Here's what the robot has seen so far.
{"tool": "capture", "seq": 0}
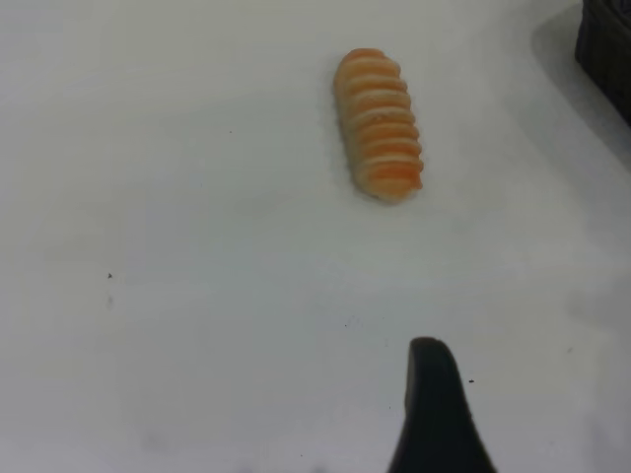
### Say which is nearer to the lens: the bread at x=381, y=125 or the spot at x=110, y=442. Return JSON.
{"value": "spot at x=110, y=442"}

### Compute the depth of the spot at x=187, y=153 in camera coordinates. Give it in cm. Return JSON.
{"value_cm": 52.7}

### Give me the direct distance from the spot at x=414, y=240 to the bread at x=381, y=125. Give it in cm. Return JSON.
{"value_cm": 10.2}

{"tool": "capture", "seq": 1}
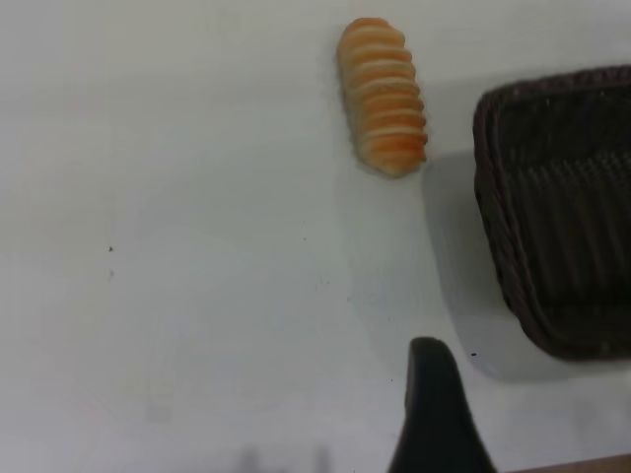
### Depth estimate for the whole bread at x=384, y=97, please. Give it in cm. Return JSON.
{"value_cm": 50.1}

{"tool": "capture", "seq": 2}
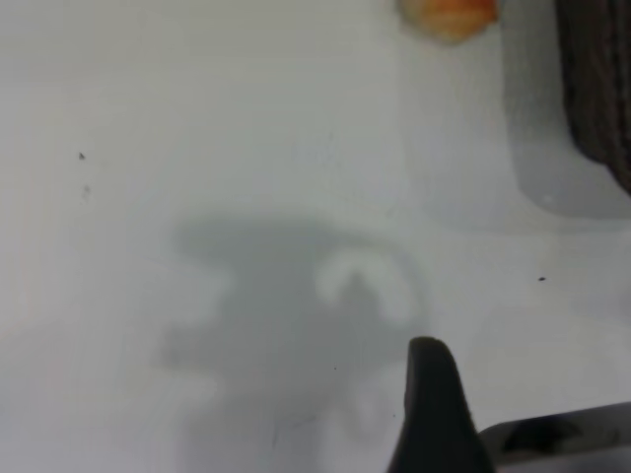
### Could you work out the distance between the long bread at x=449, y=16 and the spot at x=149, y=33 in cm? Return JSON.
{"value_cm": 18.2}

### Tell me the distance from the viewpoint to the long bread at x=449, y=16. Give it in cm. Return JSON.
{"value_cm": 35.6}

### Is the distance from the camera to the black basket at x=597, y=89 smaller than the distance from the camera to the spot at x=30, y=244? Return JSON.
{"value": true}

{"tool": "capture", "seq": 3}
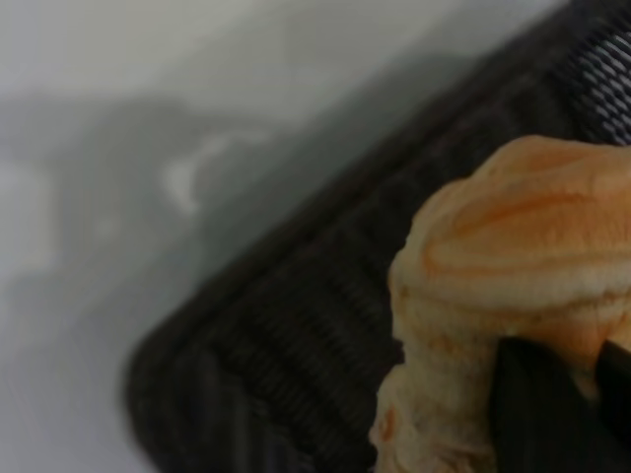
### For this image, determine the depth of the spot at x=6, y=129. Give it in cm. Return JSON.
{"value_cm": 26.4}

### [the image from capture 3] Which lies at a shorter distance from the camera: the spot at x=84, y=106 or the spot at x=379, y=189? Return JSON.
{"value": "spot at x=84, y=106"}

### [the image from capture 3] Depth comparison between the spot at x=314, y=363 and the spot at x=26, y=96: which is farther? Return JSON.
{"value": "spot at x=314, y=363"}

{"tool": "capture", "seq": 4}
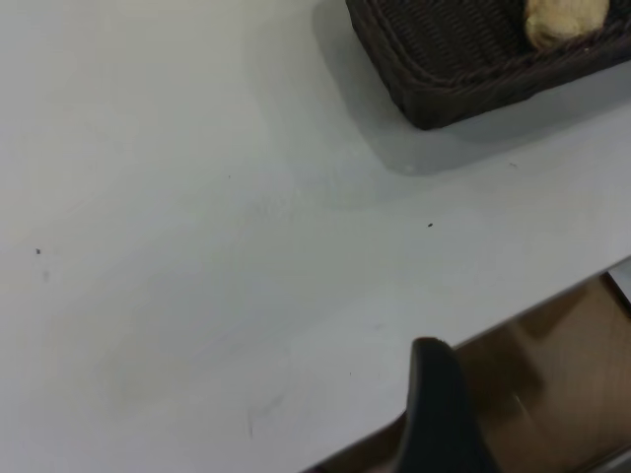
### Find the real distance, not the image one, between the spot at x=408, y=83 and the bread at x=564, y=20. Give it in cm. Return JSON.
{"value_cm": 15.3}

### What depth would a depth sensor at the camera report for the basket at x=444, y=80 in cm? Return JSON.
{"value_cm": 39.1}

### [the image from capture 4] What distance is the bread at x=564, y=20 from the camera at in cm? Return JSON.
{"value_cm": 45.9}

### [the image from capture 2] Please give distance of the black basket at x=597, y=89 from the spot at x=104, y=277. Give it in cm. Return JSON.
{"value_cm": 29.7}

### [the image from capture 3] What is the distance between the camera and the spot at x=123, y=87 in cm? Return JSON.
{"value_cm": 27.8}

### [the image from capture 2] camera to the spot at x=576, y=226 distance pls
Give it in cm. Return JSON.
{"value_cm": 39.1}

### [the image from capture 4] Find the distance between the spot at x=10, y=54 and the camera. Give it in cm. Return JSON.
{"value_cm": 52.9}

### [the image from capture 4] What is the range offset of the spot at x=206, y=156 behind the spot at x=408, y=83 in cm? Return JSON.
{"value_cm": 8.8}

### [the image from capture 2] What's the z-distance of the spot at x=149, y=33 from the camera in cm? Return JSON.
{"value_cm": 37.6}

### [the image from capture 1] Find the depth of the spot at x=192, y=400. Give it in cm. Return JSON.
{"value_cm": 44.5}

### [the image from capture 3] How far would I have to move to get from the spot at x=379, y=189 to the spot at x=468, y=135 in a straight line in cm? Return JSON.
{"value_cm": 5.9}

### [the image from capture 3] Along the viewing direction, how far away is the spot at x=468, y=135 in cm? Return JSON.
{"value_cm": 32.9}

